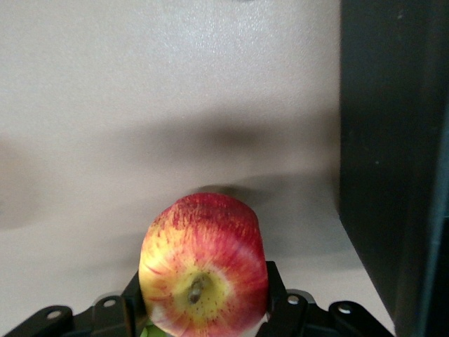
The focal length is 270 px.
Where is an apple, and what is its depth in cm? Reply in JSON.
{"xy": [203, 277], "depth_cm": 12.3}
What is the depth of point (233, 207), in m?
0.145
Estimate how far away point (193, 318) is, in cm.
12.5
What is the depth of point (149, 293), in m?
0.125
